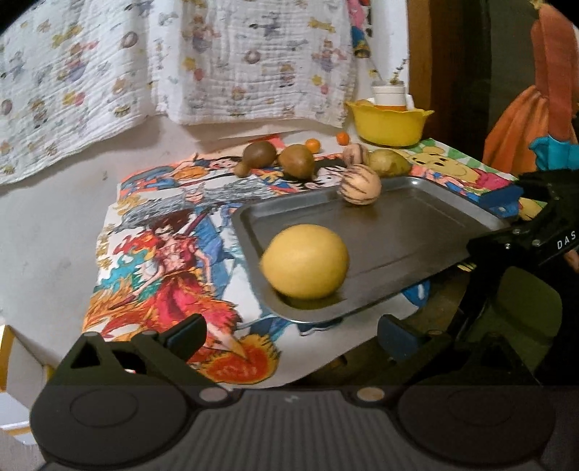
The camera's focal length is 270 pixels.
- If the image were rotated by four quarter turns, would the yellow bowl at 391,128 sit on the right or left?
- Right
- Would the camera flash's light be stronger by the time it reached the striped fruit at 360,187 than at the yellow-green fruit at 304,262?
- No
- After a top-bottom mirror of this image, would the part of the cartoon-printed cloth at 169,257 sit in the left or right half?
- Left
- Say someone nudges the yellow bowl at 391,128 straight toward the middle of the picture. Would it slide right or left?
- Left
